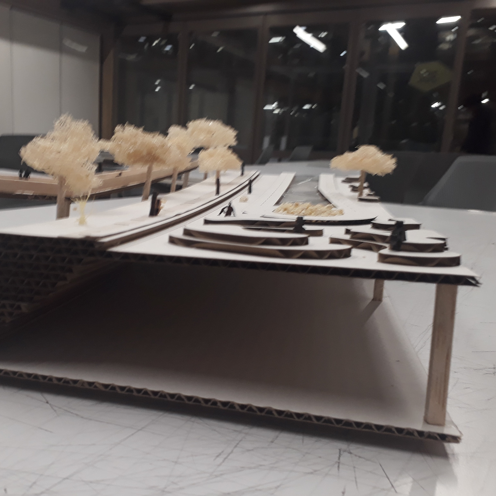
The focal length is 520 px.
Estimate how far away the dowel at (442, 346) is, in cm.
18.8
